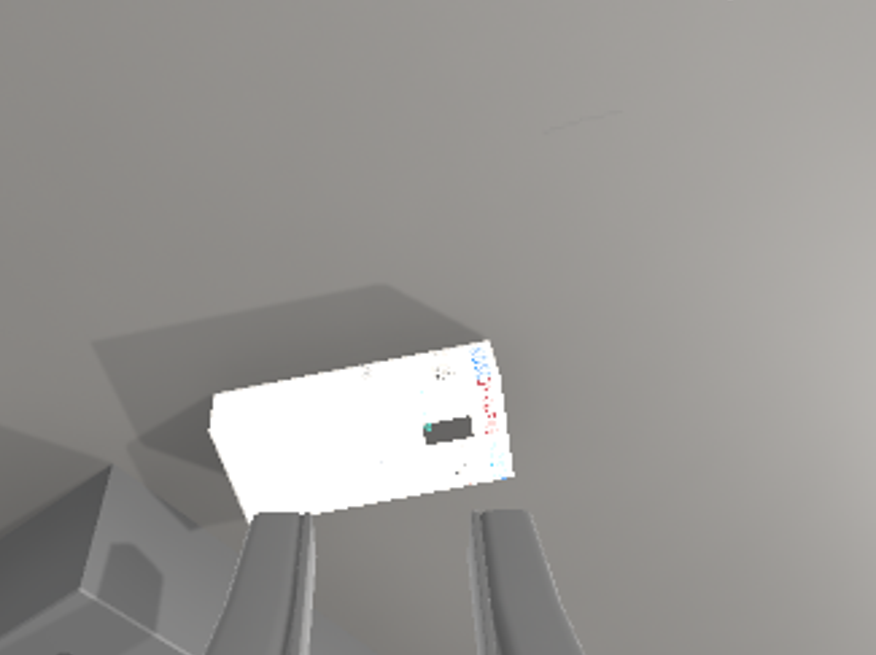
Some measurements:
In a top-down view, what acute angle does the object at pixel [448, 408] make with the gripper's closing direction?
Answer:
around 10 degrees
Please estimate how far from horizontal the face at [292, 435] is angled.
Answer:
around 1 degree
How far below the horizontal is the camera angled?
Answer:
around 54 degrees
